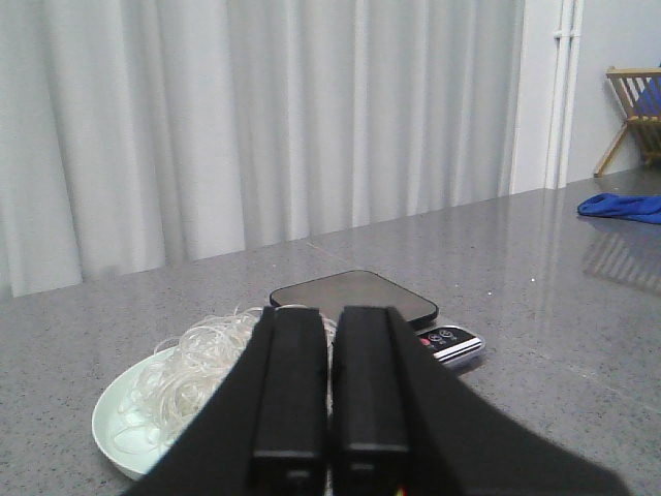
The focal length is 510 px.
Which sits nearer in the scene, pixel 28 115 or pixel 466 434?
pixel 466 434

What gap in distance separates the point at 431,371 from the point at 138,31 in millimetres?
713

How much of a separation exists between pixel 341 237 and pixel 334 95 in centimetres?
24.5

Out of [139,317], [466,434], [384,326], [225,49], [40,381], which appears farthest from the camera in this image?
[225,49]

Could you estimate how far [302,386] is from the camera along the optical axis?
0.087 m

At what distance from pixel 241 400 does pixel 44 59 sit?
0.688 m

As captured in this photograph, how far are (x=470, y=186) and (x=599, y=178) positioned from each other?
44.2 cm

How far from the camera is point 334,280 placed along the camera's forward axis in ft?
1.923

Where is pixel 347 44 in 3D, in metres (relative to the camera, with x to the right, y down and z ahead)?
(0.027, -0.306, 0.865)

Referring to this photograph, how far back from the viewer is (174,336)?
0.544 m

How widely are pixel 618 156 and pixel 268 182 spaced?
103.7cm

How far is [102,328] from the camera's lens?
56.7 cm

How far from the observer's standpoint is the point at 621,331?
53.3cm

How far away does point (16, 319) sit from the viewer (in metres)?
0.593

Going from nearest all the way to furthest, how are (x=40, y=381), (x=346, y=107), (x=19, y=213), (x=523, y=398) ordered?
(x=523, y=398), (x=40, y=381), (x=19, y=213), (x=346, y=107)

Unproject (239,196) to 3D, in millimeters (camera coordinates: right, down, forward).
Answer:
(-147, -45, 806)

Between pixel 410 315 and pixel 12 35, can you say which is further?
pixel 12 35

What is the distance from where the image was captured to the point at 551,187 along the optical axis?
1237 mm

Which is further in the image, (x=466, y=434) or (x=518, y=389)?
(x=518, y=389)

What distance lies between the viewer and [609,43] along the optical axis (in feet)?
4.045

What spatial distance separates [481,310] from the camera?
1.927ft

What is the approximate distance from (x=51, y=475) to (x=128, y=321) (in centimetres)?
24.0

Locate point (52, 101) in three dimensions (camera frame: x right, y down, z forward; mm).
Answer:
(-357, -158, 654)
